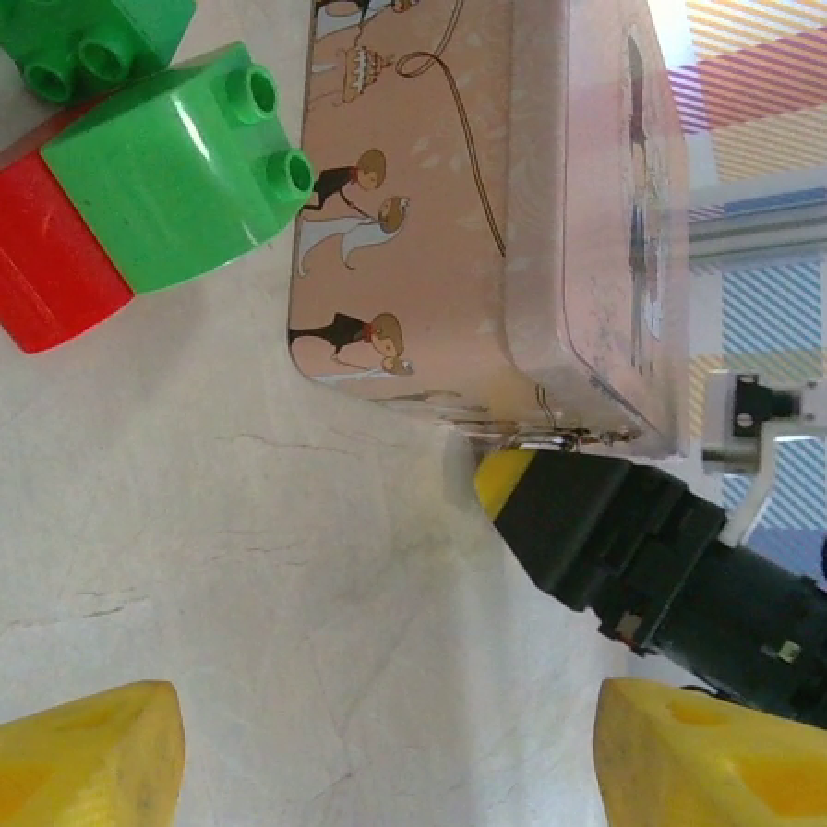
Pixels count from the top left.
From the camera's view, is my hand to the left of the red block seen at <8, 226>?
no
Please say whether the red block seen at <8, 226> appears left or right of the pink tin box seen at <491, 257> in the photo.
left
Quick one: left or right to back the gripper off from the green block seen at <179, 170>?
right
